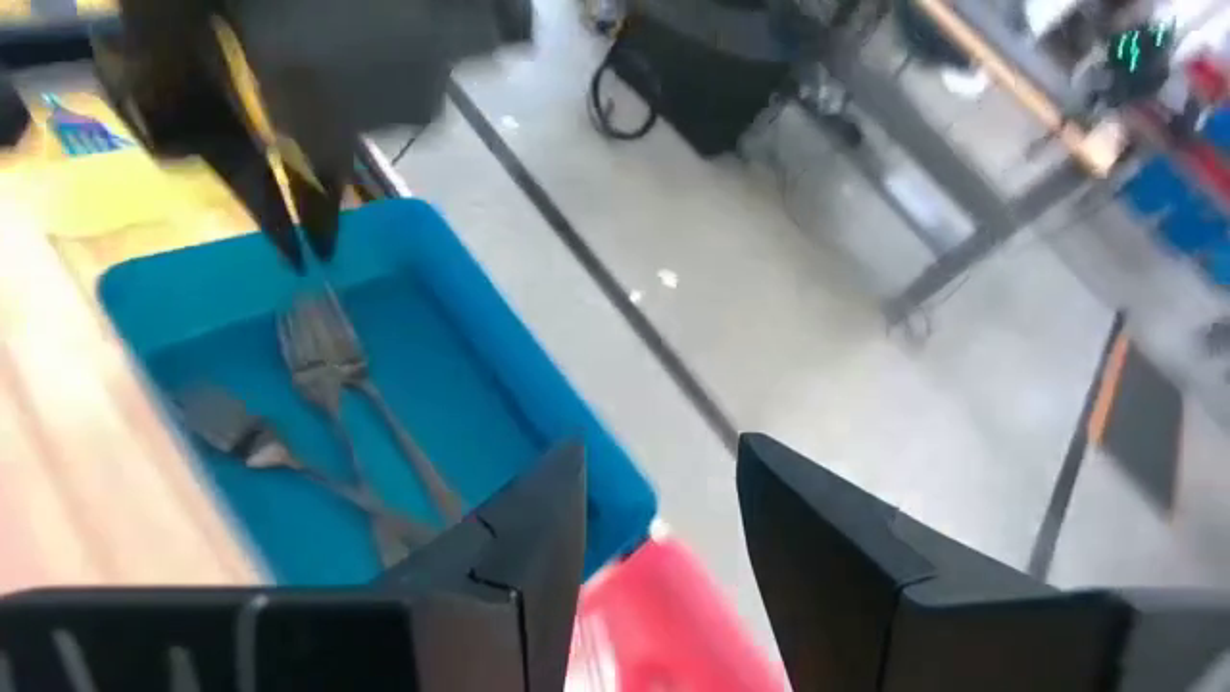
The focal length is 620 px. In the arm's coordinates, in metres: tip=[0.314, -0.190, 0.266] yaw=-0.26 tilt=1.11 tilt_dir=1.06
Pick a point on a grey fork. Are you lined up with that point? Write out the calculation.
Grey fork: at (327, 327)
Where the gripper would land if lowered vertically: below the image
Offset right in the image ≈ -0.082 m
Offset up in the image ≈ 0.200 m
Image right, in the arm's axes = (cos(yaw), sin(yaw)) = (cos(-0.26), sin(-0.26)) = (0.966, -0.257)
Image up, in the arm's axes = (-sin(yaw), cos(yaw)) = (0.257, 0.966)
Move = offset right × image right + offset up × image up = -0.082 × (0.966, -0.257) + 0.200 × (0.257, 0.966) = (-0.028, 0.214) m
Goal = tip + move = (0.314, -0.190) + (-0.028, 0.214) = (0.286, 0.024) m
Length of the move = √((-0.028)² + 0.214²) = 0.216 m
Lined up (within 0.02 m)? 0.216 ≥ 0.02, so no
